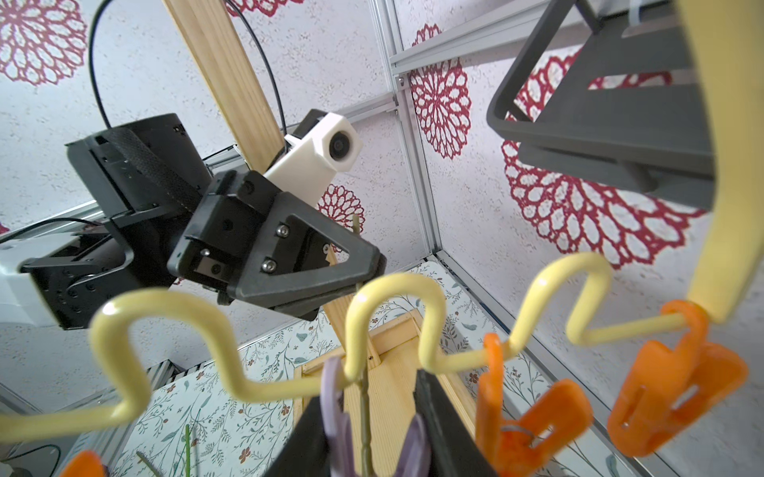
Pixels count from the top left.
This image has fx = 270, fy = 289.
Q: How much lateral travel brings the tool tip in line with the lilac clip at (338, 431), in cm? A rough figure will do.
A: 1 left
